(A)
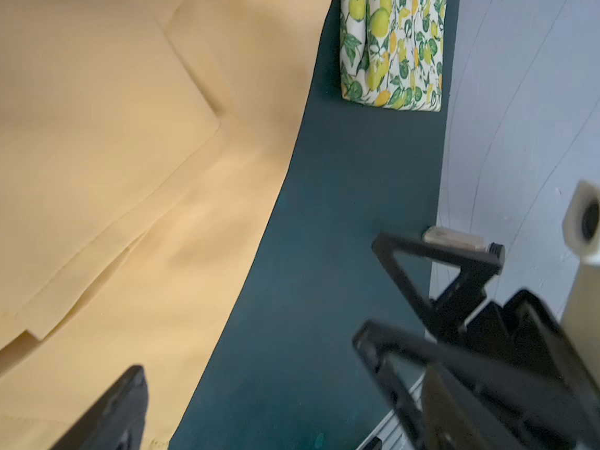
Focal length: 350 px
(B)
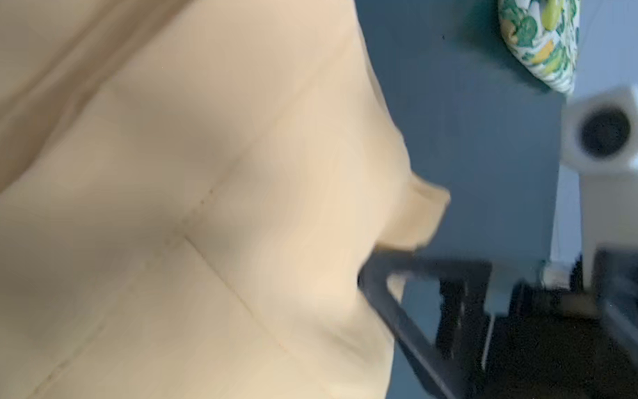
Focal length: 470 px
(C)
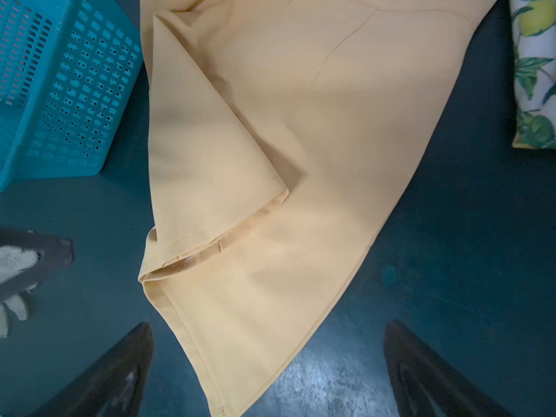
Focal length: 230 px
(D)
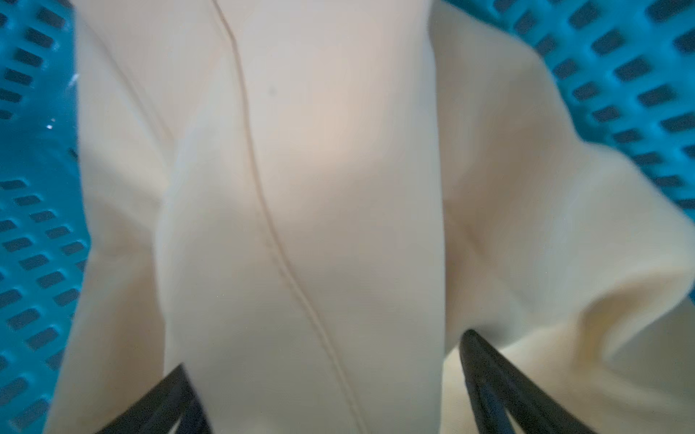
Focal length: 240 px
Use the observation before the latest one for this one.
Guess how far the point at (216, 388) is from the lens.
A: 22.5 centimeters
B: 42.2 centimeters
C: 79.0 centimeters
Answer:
A: 22.5 centimeters
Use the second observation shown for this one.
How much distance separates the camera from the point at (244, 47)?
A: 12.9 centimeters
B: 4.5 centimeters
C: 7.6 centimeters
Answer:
A: 12.9 centimeters
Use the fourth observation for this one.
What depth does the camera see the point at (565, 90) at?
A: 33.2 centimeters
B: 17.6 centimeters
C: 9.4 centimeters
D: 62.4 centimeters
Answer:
C: 9.4 centimeters
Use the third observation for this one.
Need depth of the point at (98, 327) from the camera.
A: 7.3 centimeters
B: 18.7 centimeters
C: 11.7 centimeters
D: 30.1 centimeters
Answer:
D: 30.1 centimeters
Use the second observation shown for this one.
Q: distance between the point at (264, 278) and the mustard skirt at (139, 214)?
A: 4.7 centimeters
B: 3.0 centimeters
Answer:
A: 4.7 centimeters
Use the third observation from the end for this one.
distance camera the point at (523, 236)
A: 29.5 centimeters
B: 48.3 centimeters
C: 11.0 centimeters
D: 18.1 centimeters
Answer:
B: 48.3 centimeters
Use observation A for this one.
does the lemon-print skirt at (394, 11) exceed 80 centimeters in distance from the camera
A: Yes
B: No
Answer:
B: No
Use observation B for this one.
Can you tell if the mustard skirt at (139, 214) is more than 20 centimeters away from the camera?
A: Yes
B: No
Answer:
B: No
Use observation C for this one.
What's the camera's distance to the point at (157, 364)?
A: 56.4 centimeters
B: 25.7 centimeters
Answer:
B: 25.7 centimeters
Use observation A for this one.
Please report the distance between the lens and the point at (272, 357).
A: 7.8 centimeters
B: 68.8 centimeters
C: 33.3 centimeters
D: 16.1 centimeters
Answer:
C: 33.3 centimeters
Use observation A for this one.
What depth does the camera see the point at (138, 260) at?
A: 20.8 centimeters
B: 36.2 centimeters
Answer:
A: 20.8 centimeters
